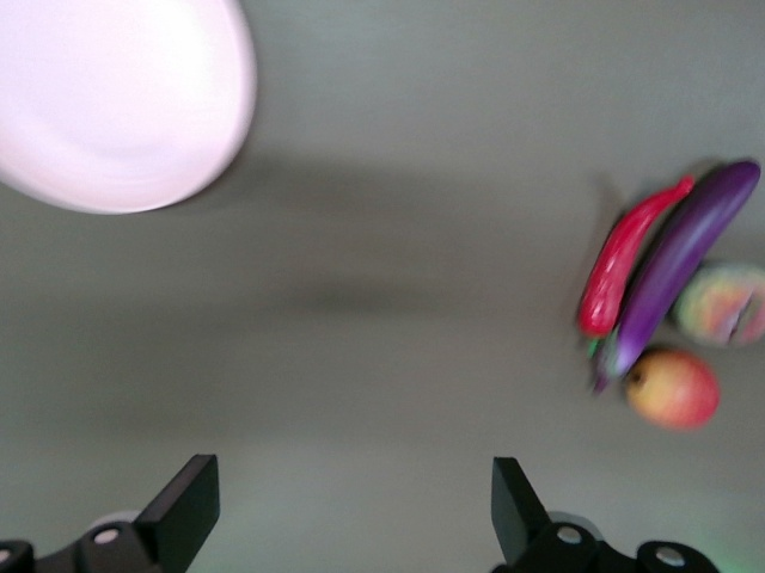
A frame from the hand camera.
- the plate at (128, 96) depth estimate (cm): 32.9
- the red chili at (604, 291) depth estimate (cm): 42.2
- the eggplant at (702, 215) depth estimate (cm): 39.0
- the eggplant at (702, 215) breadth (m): 0.040
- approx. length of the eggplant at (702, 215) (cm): 22.5
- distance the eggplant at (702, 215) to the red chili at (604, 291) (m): 0.100
